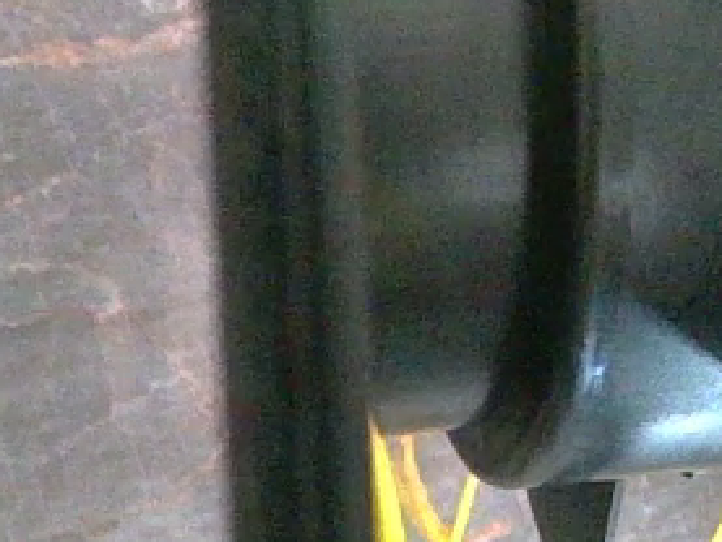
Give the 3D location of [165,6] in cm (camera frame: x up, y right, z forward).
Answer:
(10.9, -8.1, 42.4)

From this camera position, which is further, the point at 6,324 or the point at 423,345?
the point at 6,324

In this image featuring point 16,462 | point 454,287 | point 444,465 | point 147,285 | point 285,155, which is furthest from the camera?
point 444,465

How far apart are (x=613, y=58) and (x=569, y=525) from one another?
0.09 m

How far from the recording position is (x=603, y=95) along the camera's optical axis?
87 millimetres

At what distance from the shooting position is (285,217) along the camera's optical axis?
4.1 centimetres

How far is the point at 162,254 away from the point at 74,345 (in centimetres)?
5.0

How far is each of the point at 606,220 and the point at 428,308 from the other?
0.02 metres

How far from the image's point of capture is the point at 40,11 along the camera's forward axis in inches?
15.74

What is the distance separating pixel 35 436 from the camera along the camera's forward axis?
1.222ft

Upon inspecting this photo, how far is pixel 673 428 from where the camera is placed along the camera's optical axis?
10.5 cm

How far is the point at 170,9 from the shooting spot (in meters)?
0.42

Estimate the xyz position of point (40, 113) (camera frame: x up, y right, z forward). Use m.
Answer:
(0.060, -0.123, 0.393)

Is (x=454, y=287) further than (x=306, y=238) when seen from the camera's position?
Yes

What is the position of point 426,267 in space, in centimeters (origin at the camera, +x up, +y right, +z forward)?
(0.0, 0.6, 9.2)

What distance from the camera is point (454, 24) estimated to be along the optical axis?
0.09 metres

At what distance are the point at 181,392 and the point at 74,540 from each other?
6.7 centimetres

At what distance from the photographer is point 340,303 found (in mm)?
42

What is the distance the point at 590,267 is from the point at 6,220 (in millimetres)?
327

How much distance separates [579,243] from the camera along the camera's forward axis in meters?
0.09

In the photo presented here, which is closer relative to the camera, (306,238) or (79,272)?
(306,238)

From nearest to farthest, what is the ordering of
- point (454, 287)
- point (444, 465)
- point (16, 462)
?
1. point (454, 287)
2. point (16, 462)
3. point (444, 465)
